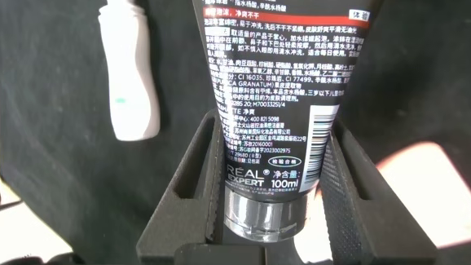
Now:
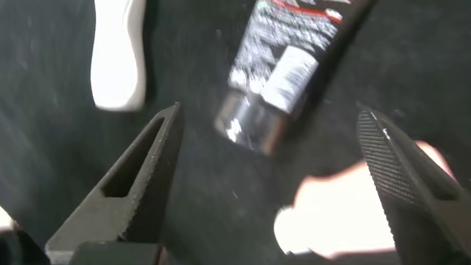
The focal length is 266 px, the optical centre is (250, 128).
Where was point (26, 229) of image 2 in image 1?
[79, 253]
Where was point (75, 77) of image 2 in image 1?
[100, 114]
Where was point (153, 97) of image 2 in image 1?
[167, 124]
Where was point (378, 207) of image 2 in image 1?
hidden
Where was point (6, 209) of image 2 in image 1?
[61, 236]
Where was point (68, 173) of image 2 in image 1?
[106, 201]
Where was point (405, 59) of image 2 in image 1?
[397, 60]
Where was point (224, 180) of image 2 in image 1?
hidden
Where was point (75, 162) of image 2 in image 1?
[110, 190]
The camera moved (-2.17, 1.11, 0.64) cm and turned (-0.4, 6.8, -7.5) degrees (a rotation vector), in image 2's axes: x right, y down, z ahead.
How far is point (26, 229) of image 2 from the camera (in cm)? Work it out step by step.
Same point in image 1: (79, 253)
Lens distortion: small
Without the rotation = (79, 253) rotated by (0.4, -6.8, 7.5) degrees = (14, 235)
Shift in x = 14 − 26 = -12 px
Pixels from centre = 14 − 250 = -236 px
Depth = (focal length × move right − pixels from centre × move ahead) ÷ shift = (266 × (-2.17) − (-236) × 0.64) ÷ (-12) = (-577.22 − (-151.04)) ÷ (-12) = -426.18 ÷ (-12) = 35.5 cm
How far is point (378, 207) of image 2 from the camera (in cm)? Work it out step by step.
Same point in image 1: hidden, so can't triangulate
Depth ≈ 15.8 cm
